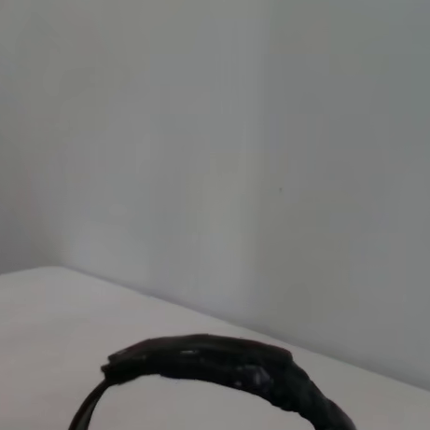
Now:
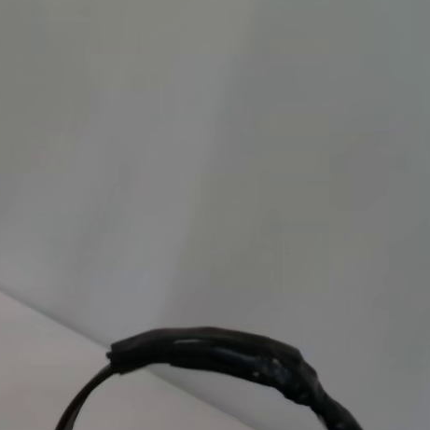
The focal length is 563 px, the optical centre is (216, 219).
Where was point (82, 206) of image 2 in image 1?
[148, 184]
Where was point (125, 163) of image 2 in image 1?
[178, 133]
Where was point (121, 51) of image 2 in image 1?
[147, 22]
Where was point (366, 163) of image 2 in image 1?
[419, 78]
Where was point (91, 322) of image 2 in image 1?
[184, 290]
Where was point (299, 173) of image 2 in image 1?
[351, 104]
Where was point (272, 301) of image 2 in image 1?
[351, 240]
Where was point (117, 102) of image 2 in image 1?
[155, 74]
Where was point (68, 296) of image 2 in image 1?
[157, 270]
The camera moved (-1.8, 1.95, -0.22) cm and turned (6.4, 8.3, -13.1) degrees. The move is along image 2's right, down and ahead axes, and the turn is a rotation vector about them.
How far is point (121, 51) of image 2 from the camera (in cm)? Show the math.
In image 1: (147, 22)
Lens distortion: small
With the camera's turn undone = (147, 22) rotated by (-6.4, -8.3, 13.1) degrees = (106, 67)
Parallax in y = 67 - 51 = 16 px
Pixels from centre = 67 - 219 = -152 px
Depth = (focal length * move down - pixels from centre * move ahead) / parallax = (563 * 1.95 - (-152) * (-0.22)) / 16 = (1097.85 - 33.44) / 16 = 1064.41 / 16 = 66.5 cm
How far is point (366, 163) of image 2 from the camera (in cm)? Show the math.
In image 1: (419, 78)
Lens distortion: small
With the camera's turn undone = (419, 78) rotated by (-6.4, -8.3, 13.1) degrees = (347, 185)
Parallax in y = 185 - 163 = 22 px
Pixels from centre = 185 - 219 = -34 px
Depth = (focal length * move down - pixels from centre * move ahead) / parallax = (563 * 1.95 - (-34) * (-0.22)) / 22 = (1097.85 - 7.48) / 22 = 1090.37 / 22 = 49.6 cm
